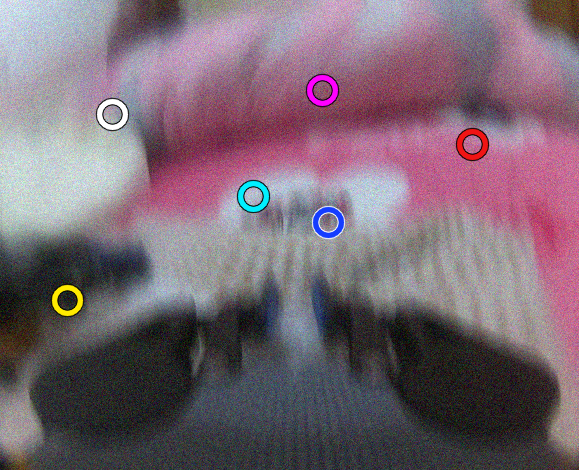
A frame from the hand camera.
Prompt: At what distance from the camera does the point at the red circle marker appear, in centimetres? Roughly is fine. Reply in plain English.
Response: Measured from the camera, the point at the red circle marker is 33 cm away.

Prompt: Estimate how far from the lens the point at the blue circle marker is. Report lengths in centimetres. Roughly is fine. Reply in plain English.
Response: The image puts the point at the blue circle marker at a depth of 26 cm.

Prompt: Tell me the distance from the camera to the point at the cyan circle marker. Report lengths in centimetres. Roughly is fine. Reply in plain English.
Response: Looking through the camera, the point at the cyan circle marker is about 32 cm away.

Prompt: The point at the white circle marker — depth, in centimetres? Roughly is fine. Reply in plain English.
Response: The distance between the lens and the point at the white circle marker is 43 cm.

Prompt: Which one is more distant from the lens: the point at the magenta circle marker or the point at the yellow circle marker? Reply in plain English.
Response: Of the point at the magenta circle marker and the point at the yellow circle marker, the one sitting further away is the point at the magenta circle marker.

